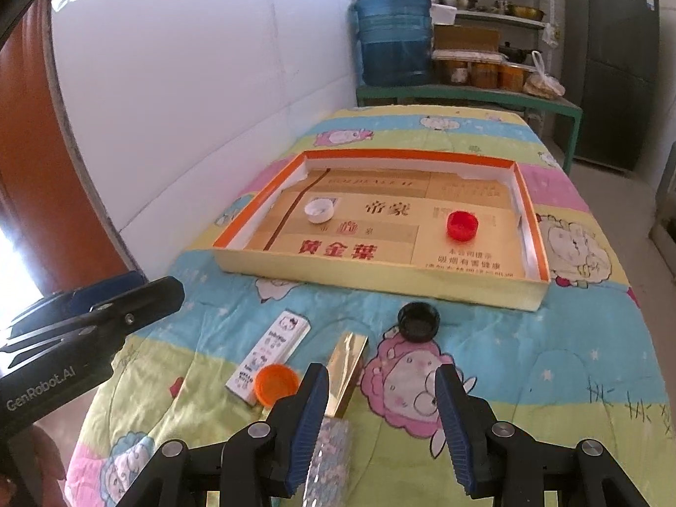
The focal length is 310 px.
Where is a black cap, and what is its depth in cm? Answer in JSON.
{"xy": [419, 322], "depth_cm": 21.5}
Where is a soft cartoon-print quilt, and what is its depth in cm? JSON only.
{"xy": [562, 349], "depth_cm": 19.9}
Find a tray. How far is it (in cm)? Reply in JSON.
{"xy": [380, 284], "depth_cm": 24.2}
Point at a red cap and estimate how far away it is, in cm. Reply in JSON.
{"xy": [462, 225], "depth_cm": 29.2}
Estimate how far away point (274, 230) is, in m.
0.32
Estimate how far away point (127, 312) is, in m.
0.10
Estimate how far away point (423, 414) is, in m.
0.18
